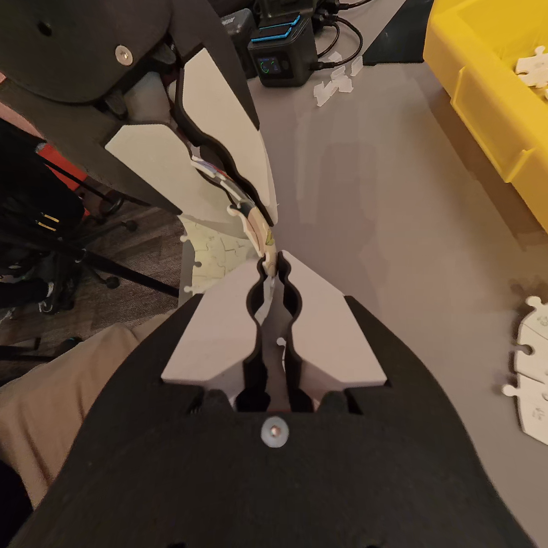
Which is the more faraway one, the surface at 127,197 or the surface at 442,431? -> It would be the surface at 127,197.
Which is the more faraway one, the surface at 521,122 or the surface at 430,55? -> It would be the surface at 430,55.
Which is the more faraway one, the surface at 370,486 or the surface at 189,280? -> It would be the surface at 189,280.
